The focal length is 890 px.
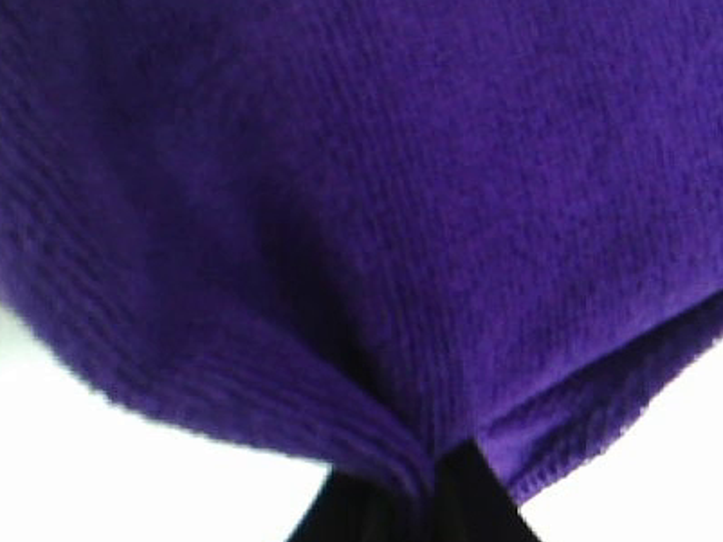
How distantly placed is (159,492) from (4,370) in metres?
0.030

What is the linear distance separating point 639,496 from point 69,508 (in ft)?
0.349

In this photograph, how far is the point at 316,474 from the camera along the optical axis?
5.47 inches

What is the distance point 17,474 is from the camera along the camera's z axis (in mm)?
118

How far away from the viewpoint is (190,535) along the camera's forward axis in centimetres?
13.5

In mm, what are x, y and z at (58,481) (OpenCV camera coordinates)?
(-40, 28, 121)

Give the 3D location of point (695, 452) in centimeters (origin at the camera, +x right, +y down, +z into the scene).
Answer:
(6.6, 3.6, 17.4)

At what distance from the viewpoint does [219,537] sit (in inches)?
5.40

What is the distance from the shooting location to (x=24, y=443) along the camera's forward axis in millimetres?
116

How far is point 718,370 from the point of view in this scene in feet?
0.539

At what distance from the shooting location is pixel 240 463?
132 mm

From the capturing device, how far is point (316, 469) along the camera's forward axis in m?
0.138

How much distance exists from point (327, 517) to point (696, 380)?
0.319 feet

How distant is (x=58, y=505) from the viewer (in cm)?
12.3

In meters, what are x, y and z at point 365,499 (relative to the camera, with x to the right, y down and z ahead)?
(0.000, 0.024, 0.096)
